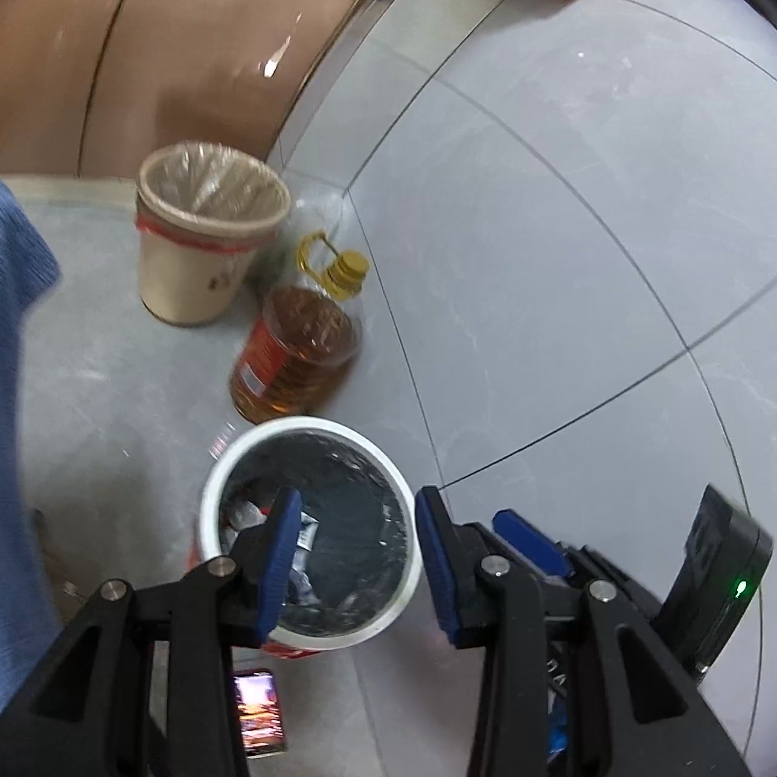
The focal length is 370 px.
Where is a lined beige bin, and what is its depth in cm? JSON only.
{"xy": [211, 206], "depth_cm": 61.0}
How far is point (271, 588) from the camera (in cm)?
7.7
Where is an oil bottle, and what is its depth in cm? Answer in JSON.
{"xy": [308, 334], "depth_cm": 51.5}
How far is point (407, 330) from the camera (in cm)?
49.2
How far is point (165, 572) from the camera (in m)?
0.462
